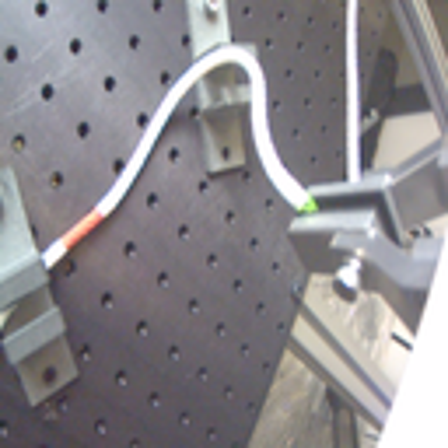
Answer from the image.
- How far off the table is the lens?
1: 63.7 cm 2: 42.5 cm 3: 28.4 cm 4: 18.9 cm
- 4
